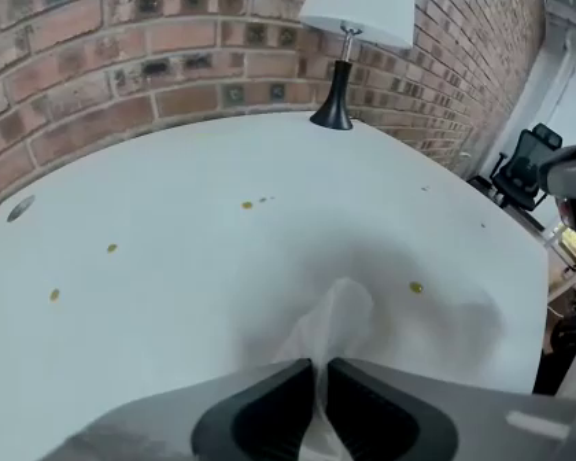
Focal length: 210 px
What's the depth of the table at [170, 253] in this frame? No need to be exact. The table at [170, 253] lies at roughly 16 cm from the camera.
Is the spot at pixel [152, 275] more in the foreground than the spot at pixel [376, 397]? no
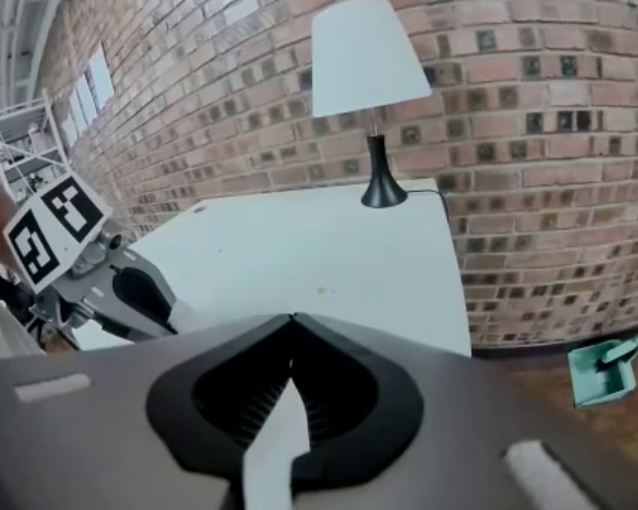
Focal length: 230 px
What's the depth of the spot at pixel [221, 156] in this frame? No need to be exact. The spot at pixel [221, 156] lies at roughly 66 cm from the camera.
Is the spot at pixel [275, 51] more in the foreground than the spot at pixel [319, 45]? no
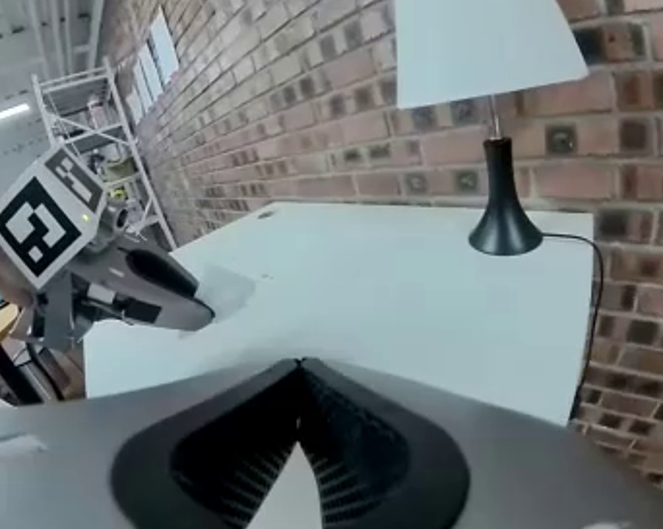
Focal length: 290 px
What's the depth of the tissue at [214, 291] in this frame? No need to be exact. The tissue at [214, 291] lies at roughly 46 cm from the camera.
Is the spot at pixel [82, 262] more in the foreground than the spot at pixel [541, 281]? yes
